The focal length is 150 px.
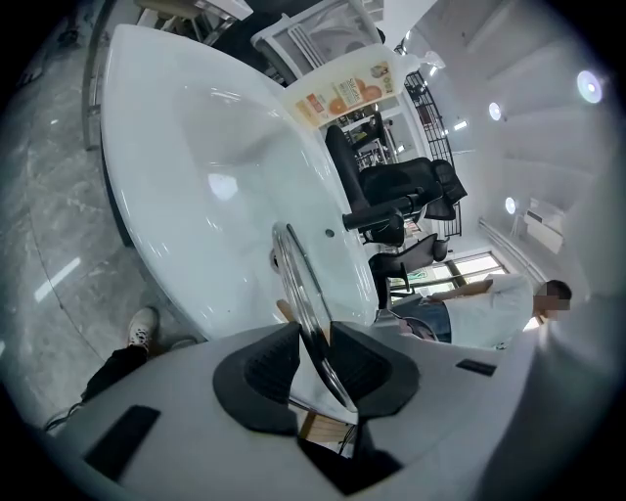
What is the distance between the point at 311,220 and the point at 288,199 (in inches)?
2.67

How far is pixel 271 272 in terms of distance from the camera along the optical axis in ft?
0.897

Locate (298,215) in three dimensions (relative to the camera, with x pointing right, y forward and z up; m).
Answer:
(-0.033, 0.314, 0.072)

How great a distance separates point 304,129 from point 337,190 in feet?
0.518

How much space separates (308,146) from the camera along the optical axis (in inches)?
10.67

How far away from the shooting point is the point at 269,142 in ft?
0.795

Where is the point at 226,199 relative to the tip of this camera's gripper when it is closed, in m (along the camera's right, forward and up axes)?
(-0.148, 0.100, 0.133)

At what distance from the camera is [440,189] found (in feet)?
0.689

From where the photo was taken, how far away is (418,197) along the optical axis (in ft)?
0.897

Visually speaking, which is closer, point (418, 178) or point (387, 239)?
point (418, 178)

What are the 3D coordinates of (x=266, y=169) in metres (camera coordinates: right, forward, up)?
(-0.098, 0.277, 0.164)

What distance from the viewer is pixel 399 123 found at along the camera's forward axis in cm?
351.8

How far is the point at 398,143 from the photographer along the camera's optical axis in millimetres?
3880

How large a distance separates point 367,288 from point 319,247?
0.203m

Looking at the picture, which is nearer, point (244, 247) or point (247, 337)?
point (247, 337)

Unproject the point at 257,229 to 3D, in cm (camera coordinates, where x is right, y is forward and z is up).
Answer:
(-10.3, 25.8, 3.6)

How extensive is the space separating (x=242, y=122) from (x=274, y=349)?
28.2 centimetres

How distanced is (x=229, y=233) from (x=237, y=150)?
145 millimetres

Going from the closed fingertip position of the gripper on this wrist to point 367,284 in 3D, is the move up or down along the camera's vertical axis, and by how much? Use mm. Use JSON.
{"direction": "down", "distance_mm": 52}

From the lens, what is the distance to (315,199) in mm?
301

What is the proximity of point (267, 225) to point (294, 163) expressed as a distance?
0.137 meters

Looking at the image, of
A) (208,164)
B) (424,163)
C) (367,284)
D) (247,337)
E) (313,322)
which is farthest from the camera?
(424,163)

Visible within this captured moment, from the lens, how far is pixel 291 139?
0.826 ft

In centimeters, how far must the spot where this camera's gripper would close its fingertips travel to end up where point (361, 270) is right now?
30.9

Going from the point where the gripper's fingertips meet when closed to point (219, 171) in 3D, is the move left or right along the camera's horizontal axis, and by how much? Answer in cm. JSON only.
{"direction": "left", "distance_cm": 16.0}

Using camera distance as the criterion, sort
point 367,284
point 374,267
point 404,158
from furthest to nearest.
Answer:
point 404,158 → point 374,267 → point 367,284
